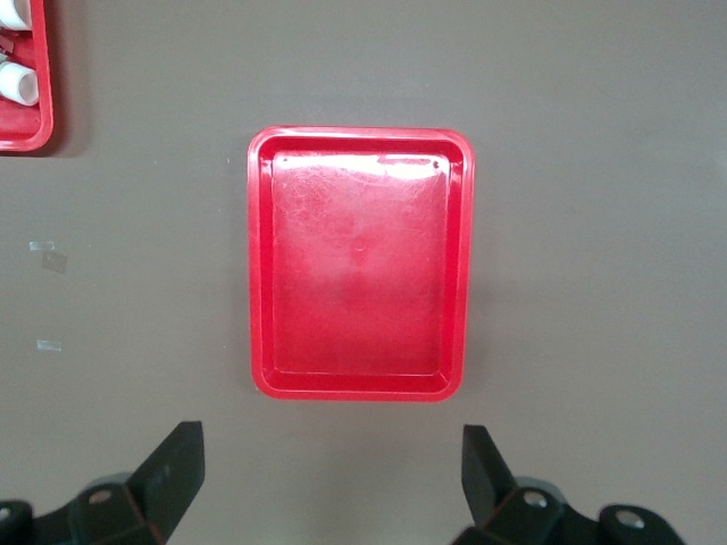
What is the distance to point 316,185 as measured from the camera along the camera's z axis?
54.4cm

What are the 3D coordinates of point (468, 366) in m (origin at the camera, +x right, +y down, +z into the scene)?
(0.135, 0.121, 0.580)

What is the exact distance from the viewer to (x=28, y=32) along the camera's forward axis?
50.2 cm

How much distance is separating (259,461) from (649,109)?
676 mm

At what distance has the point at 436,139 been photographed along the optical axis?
51.3 cm

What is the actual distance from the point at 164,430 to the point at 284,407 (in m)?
0.169

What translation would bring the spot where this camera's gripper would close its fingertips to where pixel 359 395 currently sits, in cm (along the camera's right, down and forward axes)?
(0.2, 9.4, 39.4)

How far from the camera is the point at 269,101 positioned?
20.88 inches

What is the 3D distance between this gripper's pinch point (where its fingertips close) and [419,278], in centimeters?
41.0

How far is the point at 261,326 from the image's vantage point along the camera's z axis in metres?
0.542

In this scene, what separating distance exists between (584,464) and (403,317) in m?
0.328

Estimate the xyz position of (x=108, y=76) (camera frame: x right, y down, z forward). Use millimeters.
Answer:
(-311, -239, 525)

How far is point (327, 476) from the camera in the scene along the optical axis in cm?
60.3

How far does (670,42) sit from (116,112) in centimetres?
67.4

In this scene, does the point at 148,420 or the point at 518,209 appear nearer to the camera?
the point at 518,209

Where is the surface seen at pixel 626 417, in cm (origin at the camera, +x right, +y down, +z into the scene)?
(35.3, 19.4, 59.1)

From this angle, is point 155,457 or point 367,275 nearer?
point 155,457

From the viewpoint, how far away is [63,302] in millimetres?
567

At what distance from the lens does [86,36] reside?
0.519m

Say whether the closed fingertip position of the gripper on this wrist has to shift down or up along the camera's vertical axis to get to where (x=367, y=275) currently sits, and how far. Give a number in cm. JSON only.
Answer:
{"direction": "up", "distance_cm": 5.8}

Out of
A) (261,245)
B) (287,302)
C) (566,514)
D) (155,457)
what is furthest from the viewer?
(287,302)

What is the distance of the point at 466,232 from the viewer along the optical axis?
53.1cm

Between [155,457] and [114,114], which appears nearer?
[155,457]

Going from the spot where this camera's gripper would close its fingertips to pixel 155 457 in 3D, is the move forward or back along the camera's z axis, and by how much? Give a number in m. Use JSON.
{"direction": "back", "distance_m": 0.039}

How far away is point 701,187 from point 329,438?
1.894ft

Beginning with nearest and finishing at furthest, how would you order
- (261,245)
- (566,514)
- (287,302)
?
(566,514) → (261,245) → (287,302)

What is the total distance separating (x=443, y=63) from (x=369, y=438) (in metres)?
0.490
